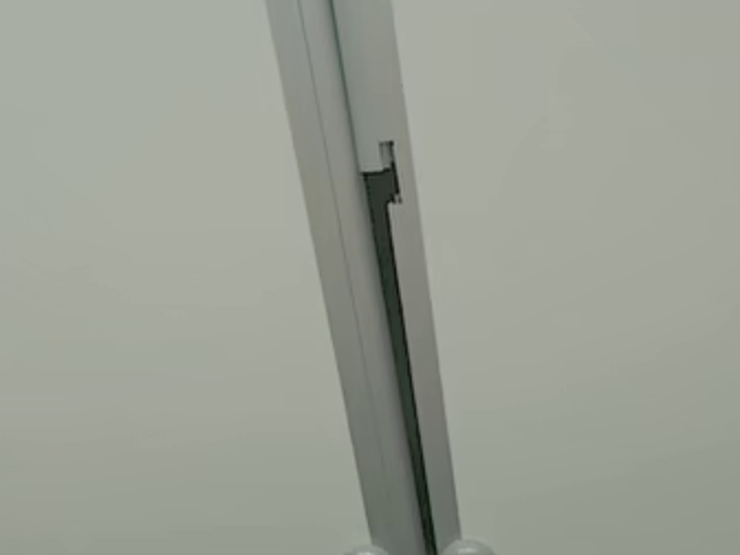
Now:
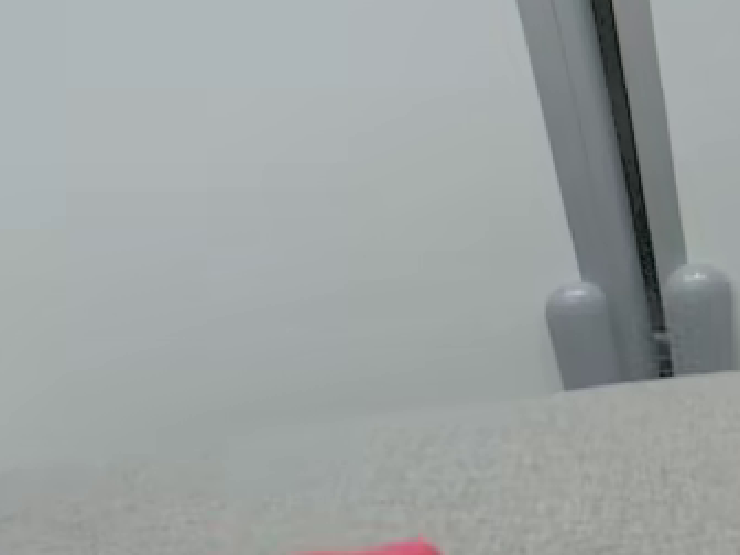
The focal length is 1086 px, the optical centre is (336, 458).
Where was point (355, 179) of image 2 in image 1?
[179, 436]
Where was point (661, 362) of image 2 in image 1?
out of view
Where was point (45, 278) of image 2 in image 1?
out of view
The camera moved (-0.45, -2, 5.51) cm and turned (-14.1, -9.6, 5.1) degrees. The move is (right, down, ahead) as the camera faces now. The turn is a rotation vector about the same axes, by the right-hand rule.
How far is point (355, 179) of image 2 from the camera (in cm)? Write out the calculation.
Same point in image 1: (179, 436)
Lens distortion: small
Corrected for the turn = (179, 436) rotated by (14.1, 9.6, -5.1) degrees = (347, 170)
Disparity in y = 170 - 179 = -9 px, too small to triangulate
Depth by eye ≈ 65.4 cm
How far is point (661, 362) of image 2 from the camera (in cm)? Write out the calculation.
Same point in image 1: out of view, so can't triangulate
Depth by eye ≈ 68.3 cm
